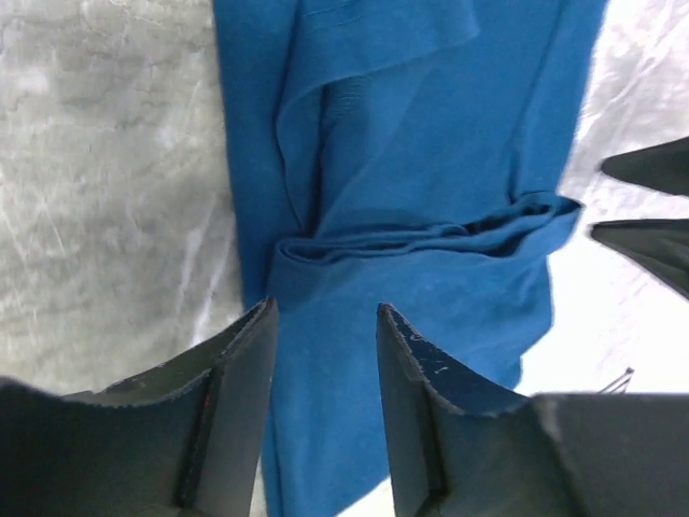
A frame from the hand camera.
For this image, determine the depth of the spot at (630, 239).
Its depth is about 0.253 meters.

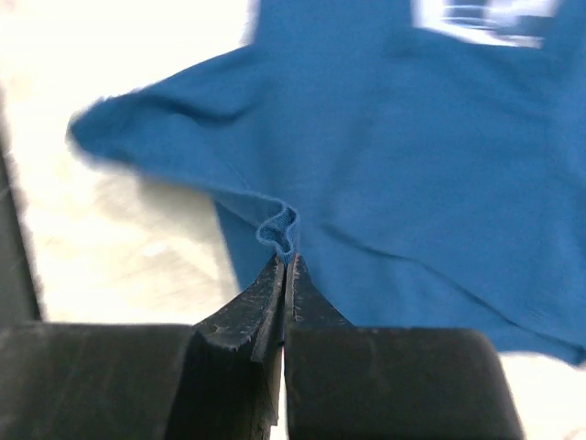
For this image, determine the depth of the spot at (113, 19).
Its depth is about 0.217 meters.

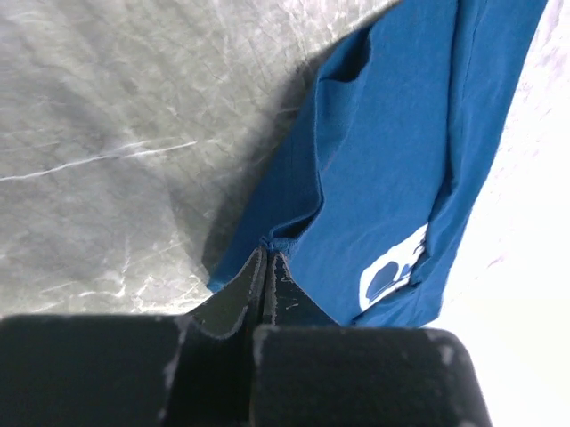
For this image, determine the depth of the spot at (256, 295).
Its depth is about 0.094 meters.

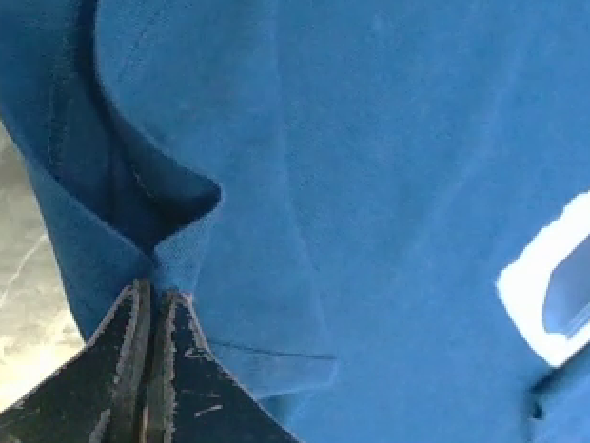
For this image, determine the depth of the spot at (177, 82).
Its depth is about 0.193 meters.

